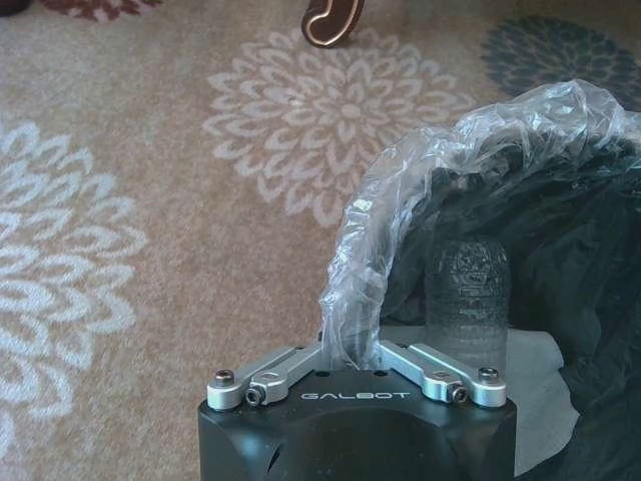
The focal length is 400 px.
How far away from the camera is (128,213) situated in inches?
19.76

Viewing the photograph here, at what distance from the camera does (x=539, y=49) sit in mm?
799

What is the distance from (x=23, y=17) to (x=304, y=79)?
0.464 metres

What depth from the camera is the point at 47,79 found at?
58.3 centimetres

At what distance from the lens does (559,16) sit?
34.12 inches

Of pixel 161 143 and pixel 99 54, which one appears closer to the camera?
pixel 161 143

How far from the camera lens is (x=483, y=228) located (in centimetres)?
21.8

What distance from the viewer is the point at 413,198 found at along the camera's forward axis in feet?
0.542

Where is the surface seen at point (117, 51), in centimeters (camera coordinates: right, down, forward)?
(-33.0, -31.4, 63.0)

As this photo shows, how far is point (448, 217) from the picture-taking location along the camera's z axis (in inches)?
7.97

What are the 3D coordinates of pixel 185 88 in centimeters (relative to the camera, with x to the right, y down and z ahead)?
(-21.4, -24.6, 61.4)

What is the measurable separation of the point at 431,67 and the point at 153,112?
49.0 centimetres

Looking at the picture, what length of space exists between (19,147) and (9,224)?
0.121 m

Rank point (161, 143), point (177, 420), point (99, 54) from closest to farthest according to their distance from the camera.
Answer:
point (177, 420) < point (161, 143) < point (99, 54)

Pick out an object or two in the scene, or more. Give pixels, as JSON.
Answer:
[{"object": "clear bottle", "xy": [467, 290]}]

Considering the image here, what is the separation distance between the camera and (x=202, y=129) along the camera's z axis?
58.1 centimetres

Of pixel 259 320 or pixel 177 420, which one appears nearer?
pixel 177 420

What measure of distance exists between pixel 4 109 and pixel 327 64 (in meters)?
0.491
